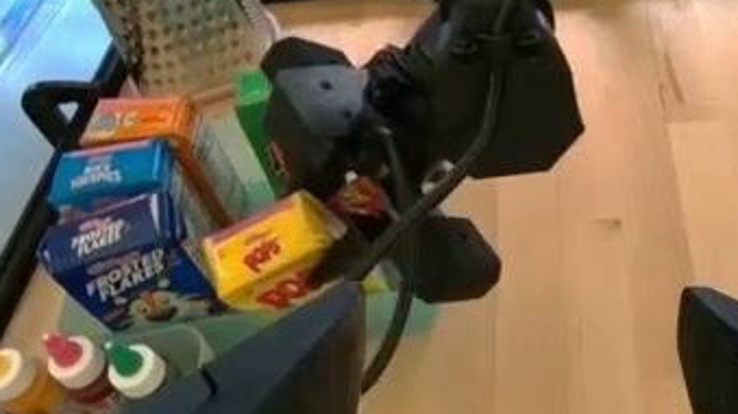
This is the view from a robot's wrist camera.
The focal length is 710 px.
How far apart sideways are the gripper tips and the box @ column 116, row 253, and in what direction in centimeters? Roughly is fine. left by 22
How far to go forward till I'm level with the box @ column 116, row 253 in centimeters? Roughly is fine. Number only. 29
